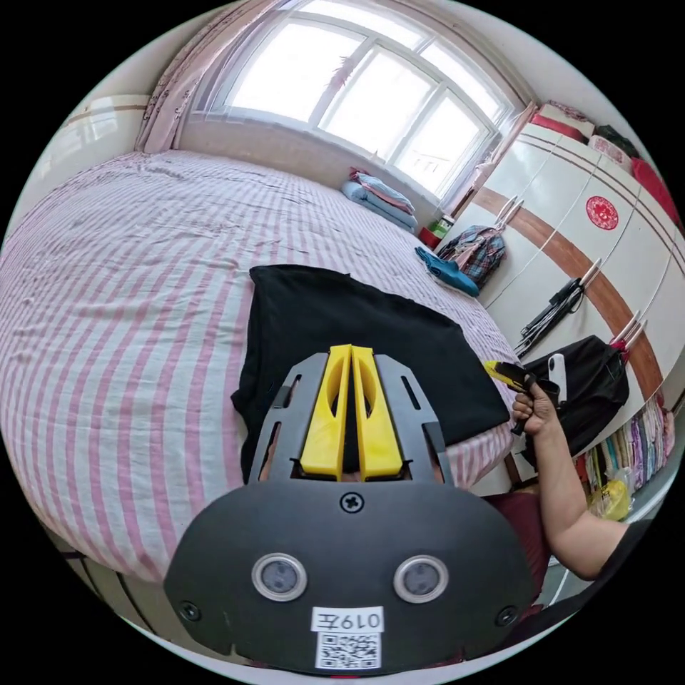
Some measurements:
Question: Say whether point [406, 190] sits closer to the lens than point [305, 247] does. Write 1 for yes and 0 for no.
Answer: 0

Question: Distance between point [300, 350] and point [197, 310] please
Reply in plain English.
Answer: Just about 195 mm.

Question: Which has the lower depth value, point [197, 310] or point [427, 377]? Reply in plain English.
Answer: Looks like point [197, 310].

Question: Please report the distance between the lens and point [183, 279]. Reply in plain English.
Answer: It's about 300 mm away.

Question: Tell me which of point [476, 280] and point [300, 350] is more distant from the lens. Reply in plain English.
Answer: Point [476, 280] is more distant.

